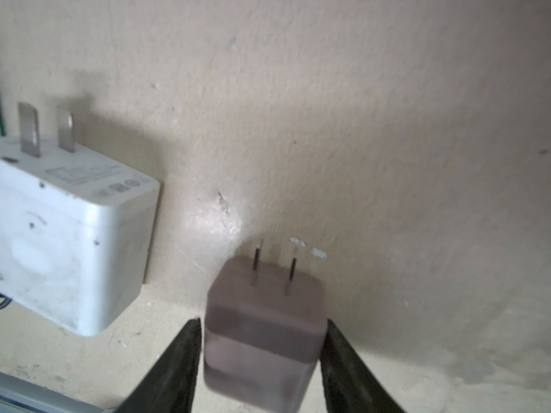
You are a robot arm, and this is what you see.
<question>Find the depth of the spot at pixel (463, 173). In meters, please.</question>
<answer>0.080</answer>
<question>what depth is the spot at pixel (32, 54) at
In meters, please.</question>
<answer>0.087</answer>
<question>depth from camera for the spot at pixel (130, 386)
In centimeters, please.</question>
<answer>14.0</answer>
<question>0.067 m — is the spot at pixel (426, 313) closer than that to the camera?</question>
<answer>no</answer>
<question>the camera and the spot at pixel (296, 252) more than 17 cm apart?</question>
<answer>no</answer>
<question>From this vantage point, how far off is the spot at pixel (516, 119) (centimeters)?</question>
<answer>7.4</answer>
